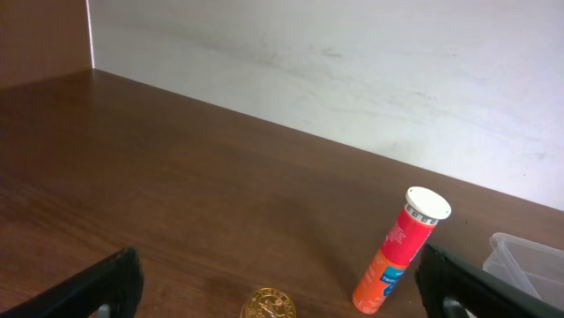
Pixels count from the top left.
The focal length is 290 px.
(1) How far forward of the tool tip is the white cap, along the tool axis? Report lengths in millimetres. Roughly is fine.
Solution: 107 millimetres.
(2) How far forward of the tool tip is the container at (x=525, y=257), along the tool axis? Report lengths in millimetres. Roughly is fine.
Solution: 134 millimetres.
(3) Determine the left-right offset of the container at (x=525, y=257) from the fingertips. Report lengths in millimetres. Roughly is fine.
Solution: Right by 235 millimetres.
(4) Can you confirm the white cap lies to the right of the end effector? Yes or no?
Solution: Yes.
